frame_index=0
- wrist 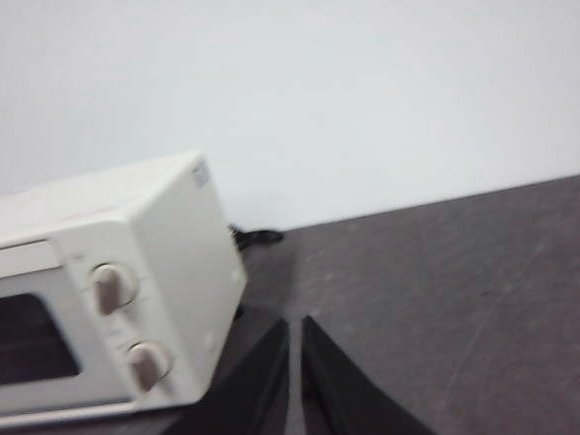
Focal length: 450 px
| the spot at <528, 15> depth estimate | 24.4 inches. |
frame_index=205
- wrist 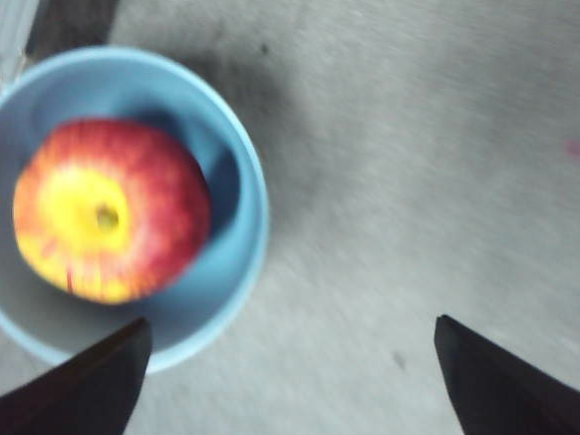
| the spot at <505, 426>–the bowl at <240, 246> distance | 4.9 inches. |
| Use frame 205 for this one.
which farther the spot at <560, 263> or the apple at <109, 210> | The spot at <560, 263>. |
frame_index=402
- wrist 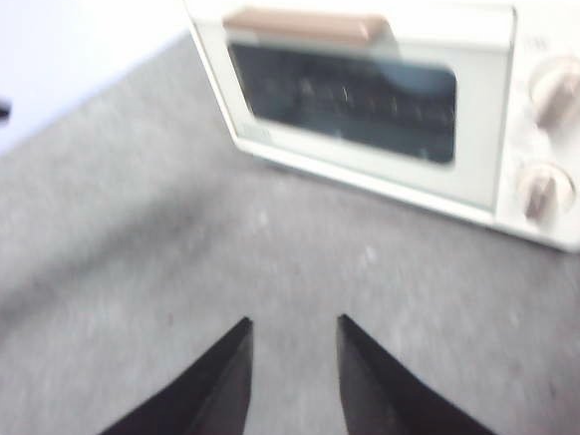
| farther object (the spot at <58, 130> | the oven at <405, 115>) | The spot at <58, 130>. |
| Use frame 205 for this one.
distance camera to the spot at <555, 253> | 8.6 inches. |
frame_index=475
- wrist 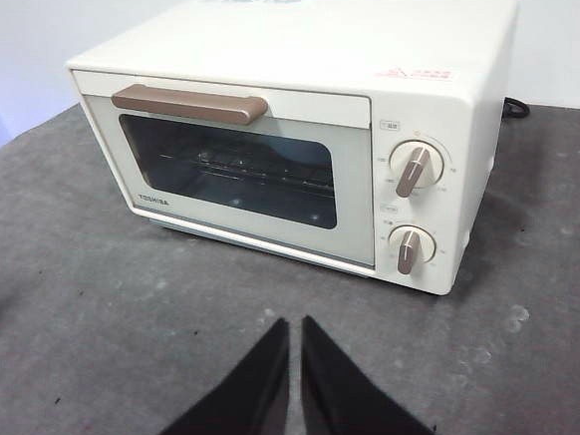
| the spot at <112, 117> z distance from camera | 16.4 inches. |
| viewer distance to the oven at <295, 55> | 13.6 inches. |
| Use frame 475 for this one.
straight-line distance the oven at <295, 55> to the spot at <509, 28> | 6.7 inches. |
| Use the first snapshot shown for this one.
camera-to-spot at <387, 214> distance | 28.9 inches. |
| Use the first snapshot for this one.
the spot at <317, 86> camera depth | 26.6 inches. |
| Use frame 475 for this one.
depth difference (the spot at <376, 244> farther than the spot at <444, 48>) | 2.0 inches. |
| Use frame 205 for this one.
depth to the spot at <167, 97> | 7.5 inches. |
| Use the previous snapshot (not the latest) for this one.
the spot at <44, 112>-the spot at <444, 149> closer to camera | The spot at <444, 149>. |
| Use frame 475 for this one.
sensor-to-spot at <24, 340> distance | 17.0 inches. |
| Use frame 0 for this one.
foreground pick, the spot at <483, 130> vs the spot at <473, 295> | The spot at <473, 295>. |
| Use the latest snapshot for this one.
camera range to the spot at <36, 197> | 24.8 inches. |
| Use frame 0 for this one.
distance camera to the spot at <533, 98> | 26.0 inches. |
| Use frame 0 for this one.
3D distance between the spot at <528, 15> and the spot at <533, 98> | 4.6 inches. |
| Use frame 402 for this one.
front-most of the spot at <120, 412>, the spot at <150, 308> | The spot at <120, 412>. |
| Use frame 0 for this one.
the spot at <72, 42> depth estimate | 26.6 inches. |
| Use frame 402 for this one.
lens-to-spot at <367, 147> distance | 15.7 inches. |
